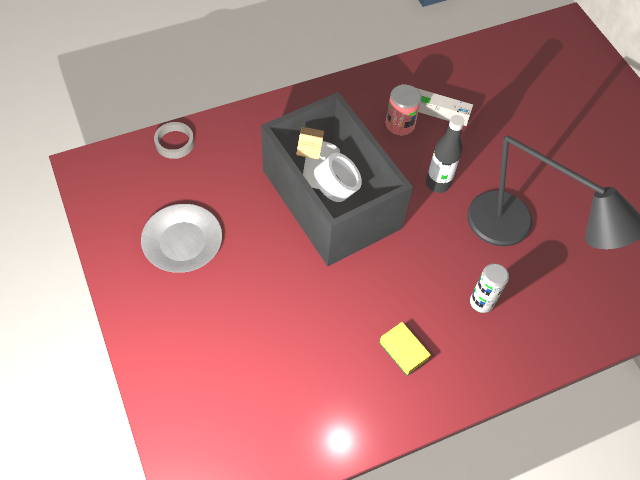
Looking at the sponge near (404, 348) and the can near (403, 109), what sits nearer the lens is the sponge.
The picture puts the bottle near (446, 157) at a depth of 5 feet.
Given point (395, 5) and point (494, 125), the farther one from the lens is point (395, 5).
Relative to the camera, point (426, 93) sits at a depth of 6 feet.
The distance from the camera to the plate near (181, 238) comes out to 5 feet.
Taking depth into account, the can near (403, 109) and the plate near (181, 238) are 2 feet apart.
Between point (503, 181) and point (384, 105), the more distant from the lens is point (384, 105).
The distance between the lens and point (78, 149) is 6 feet.
